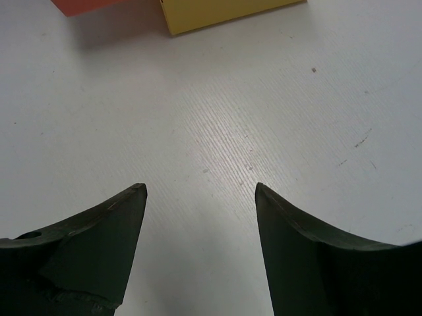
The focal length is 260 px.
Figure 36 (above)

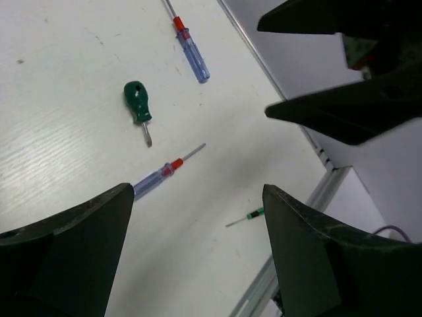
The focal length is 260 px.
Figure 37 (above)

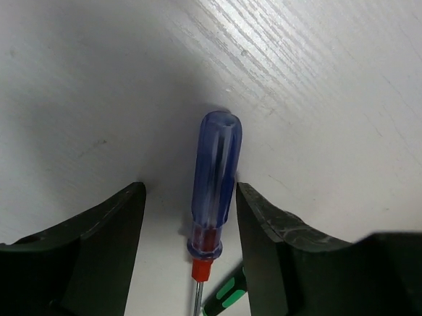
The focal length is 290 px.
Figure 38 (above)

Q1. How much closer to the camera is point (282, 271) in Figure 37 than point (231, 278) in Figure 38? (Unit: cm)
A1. 8 centimetres

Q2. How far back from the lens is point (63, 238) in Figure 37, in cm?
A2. 8 centimetres

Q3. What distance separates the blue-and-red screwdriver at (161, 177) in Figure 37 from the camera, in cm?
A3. 39 centimetres

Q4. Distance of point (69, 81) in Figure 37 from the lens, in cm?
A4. 36 centimetres

